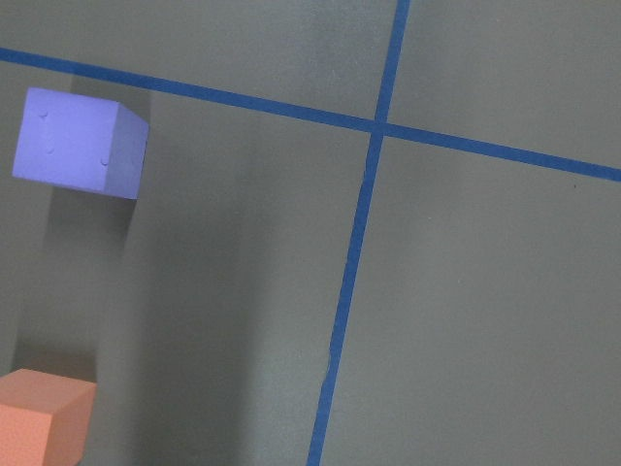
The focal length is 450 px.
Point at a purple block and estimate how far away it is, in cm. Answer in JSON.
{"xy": [82, 143], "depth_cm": 29.5}
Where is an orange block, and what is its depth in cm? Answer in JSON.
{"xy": [46, 408], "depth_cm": 29.8}
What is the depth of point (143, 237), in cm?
35.5
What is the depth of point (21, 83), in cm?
35.5
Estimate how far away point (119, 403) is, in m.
0.353
